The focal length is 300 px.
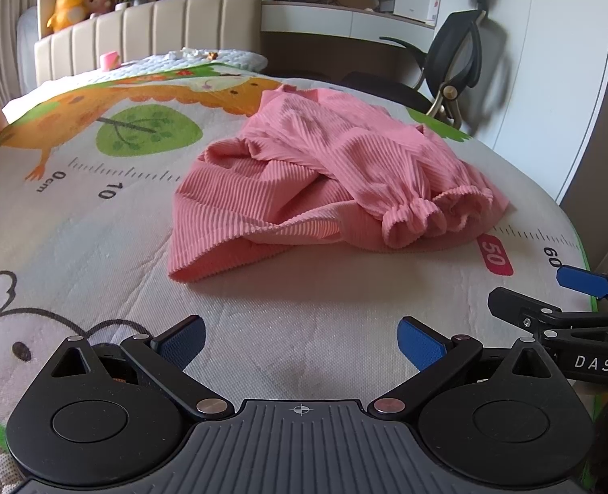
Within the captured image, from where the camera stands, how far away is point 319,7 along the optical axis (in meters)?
1.131

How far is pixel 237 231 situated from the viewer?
17.5cm

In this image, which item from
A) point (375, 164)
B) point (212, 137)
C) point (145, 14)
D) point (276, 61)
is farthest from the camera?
point (276, 61)

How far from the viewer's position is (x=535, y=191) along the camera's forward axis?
372 millimetres

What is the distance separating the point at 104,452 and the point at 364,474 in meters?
0.050

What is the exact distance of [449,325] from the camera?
191 mm

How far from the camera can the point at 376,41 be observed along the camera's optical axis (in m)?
1.232

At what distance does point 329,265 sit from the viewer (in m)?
0.222

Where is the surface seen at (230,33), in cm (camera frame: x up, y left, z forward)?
(101.2, 34.7, 113.1)

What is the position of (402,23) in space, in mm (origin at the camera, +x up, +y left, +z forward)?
(1131, -497, 1152)

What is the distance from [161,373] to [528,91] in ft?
3.598

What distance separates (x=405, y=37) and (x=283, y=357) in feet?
5.298

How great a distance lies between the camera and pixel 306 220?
0.193 meters

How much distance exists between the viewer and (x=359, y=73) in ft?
4.004

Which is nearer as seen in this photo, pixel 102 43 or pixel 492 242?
pixel 492 242

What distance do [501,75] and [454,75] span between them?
0.188 m

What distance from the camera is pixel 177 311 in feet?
0.588

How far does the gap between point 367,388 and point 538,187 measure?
0.469 meters

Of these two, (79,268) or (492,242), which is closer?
(79,268)

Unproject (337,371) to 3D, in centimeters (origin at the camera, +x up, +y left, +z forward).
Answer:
(-7.2, -1.9, 16.3)

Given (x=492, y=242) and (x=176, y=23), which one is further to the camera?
(x=176, y=23)

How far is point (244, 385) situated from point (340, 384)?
0.054 meters

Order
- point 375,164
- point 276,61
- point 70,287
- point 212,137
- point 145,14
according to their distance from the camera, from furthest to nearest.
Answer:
point 276,61 → point 145,14 → point 212,137 → point 375,164 → point 70,287
